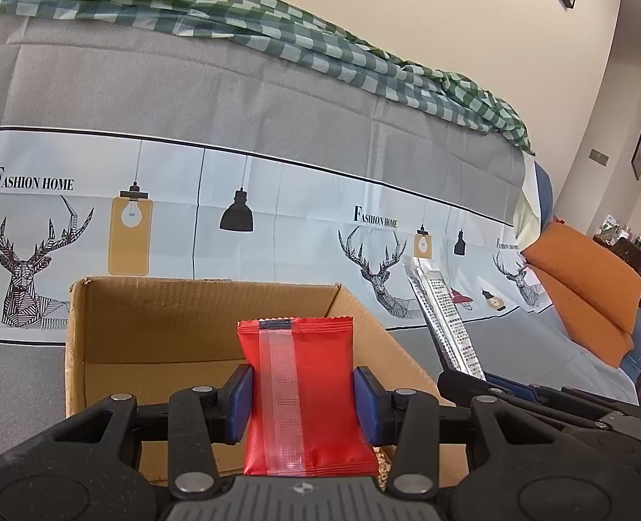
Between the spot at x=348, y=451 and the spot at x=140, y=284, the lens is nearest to the spot at x=348, y=451.
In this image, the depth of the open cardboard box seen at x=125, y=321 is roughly 31 cm.
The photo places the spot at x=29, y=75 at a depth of 35 cm.
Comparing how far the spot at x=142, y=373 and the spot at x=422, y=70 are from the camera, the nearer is the spot at x=142, y=373.
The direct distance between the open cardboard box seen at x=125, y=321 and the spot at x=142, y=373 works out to 6 cm.
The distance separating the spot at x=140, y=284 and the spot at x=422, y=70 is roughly 78 cm.
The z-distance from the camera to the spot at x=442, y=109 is 80 cm.
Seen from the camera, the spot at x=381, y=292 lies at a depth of 74 cm.
